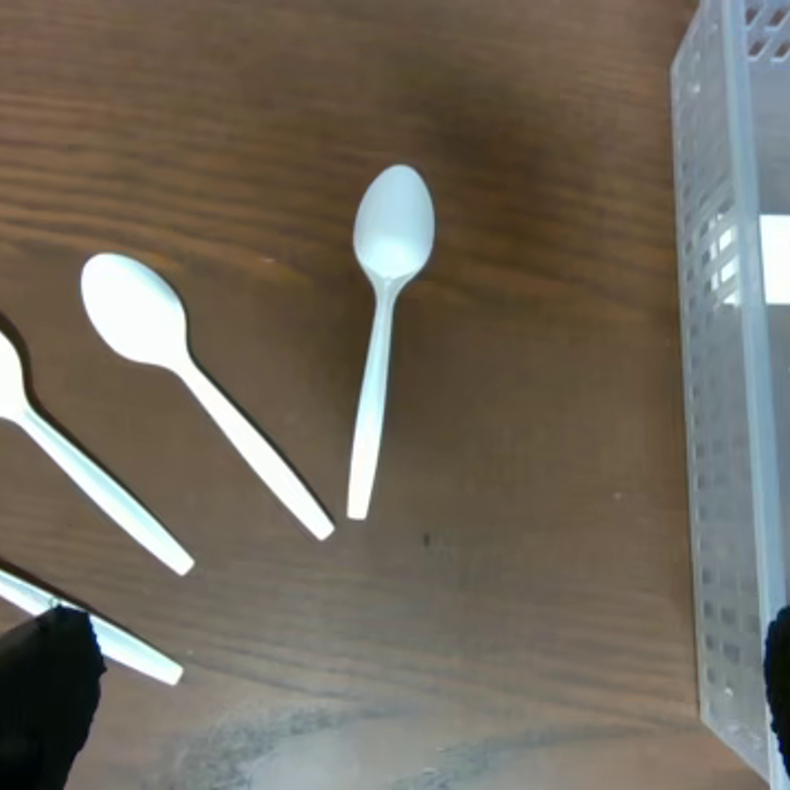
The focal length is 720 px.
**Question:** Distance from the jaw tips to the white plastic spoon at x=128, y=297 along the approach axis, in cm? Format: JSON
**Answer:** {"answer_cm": 24.0}

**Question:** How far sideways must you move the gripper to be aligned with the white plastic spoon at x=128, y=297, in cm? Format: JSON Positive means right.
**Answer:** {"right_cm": -13.5}

